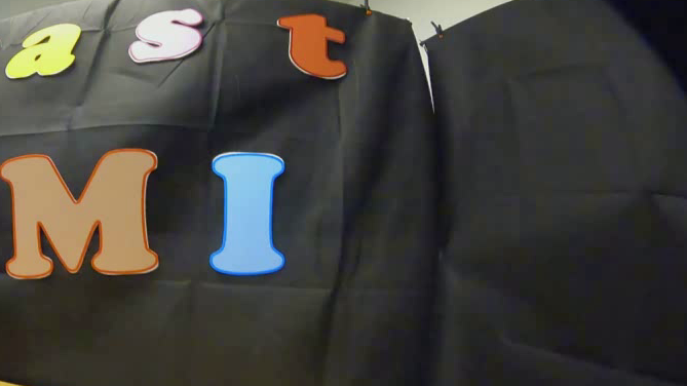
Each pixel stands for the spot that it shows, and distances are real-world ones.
A straight line from the spot at x=71, y=198 to the spot at x=31, y=337 would be 37.3 centimeters long.
Seen from the camera, the spot at x=93, y=376 lies at a depth of 46.5 centimeters.
The camera is separated from the spot at x=364, y=373 by 71.2 centimeters.
Measured from the camera, the spot at x=465, y=226 sits behind the spot at x=196, y=182 by 18.0 centimeters.
